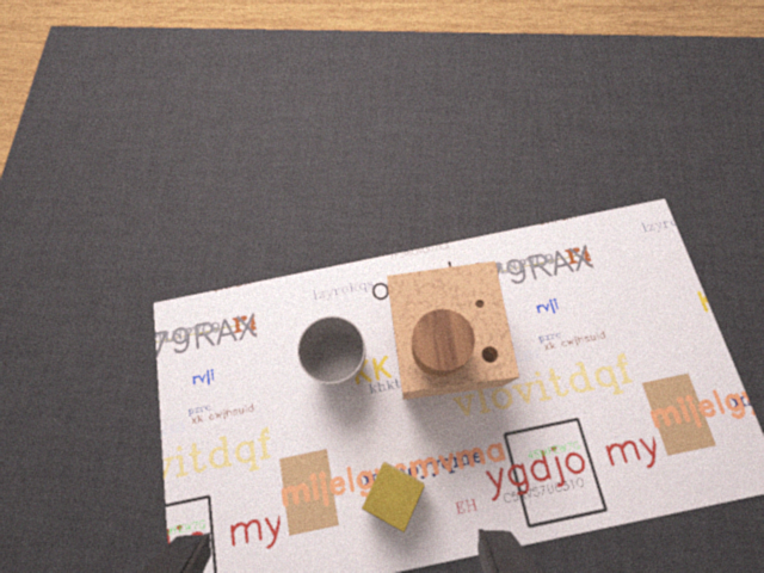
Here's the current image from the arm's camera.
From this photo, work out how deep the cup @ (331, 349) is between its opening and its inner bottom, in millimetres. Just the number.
43
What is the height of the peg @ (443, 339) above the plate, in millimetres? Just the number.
40
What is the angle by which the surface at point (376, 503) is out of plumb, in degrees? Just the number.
90
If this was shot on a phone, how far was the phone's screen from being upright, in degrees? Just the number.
73
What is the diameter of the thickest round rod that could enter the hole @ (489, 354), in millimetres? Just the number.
13
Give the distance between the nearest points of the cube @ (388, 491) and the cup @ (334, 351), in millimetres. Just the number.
73
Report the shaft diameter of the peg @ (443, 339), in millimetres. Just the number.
46
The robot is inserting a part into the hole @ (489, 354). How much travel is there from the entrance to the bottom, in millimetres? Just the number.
21
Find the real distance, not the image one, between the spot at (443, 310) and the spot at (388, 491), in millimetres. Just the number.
156
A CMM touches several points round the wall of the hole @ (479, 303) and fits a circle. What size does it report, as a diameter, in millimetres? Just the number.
7
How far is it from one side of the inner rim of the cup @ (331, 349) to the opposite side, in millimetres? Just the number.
56
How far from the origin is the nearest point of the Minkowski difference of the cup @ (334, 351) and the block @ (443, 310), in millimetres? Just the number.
26
